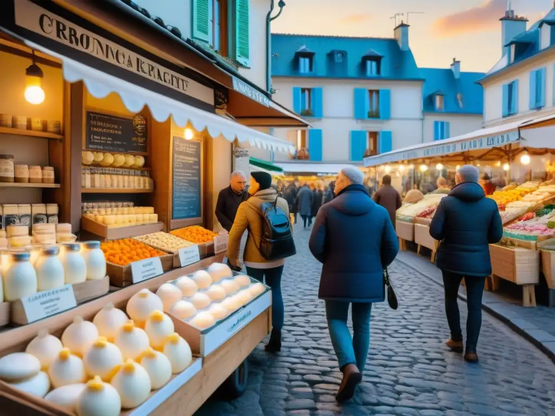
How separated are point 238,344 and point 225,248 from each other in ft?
6.74

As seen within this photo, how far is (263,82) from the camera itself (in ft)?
39.0

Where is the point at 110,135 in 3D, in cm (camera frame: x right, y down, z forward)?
(-203, -88, 591)

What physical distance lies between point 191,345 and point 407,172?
78.3 ft

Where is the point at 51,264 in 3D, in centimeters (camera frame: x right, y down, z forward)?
(-141, 35, 304)

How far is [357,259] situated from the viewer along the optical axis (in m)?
4.05

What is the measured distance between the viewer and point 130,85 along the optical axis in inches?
135

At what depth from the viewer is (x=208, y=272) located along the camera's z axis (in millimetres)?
4785

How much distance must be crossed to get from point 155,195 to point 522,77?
23873mm

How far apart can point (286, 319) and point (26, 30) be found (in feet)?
15.0

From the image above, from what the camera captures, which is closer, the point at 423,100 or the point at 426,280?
the point at 426,280

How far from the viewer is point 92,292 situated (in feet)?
11.1

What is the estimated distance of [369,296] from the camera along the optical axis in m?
4.04

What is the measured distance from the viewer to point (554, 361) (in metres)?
4.93

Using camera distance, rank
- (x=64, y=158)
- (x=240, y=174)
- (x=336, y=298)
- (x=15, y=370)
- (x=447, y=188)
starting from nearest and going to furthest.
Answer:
1. (x=15, y=370)
2. (x=336, y=298)
3. (x=64, y=158)
4. (x=240, y=174)
5. (x=447, y=188)

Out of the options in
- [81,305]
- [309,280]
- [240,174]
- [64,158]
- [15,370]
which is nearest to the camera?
[15,370]

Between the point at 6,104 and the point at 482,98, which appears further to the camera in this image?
the point at 482,98

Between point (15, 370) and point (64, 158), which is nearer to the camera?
point (15, 370)

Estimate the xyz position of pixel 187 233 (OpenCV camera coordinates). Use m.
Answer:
(-1.13, 0.32, 6.11)

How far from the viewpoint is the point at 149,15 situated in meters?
4.36

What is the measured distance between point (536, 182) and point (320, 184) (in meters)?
16.2

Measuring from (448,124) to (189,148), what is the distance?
104ft

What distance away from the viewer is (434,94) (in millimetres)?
36094
